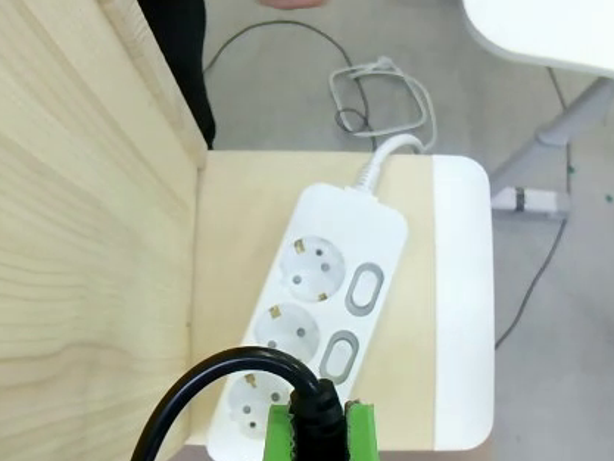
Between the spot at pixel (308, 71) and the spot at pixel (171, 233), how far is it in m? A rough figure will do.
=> 1.21 m
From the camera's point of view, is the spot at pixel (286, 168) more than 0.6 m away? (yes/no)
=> No
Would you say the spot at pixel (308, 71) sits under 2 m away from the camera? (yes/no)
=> Yes
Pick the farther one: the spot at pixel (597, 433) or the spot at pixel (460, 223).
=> The spot at pixel (597, 433)
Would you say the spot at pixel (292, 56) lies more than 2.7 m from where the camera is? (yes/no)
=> No
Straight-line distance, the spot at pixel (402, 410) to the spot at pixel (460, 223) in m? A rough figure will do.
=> 0.13 m
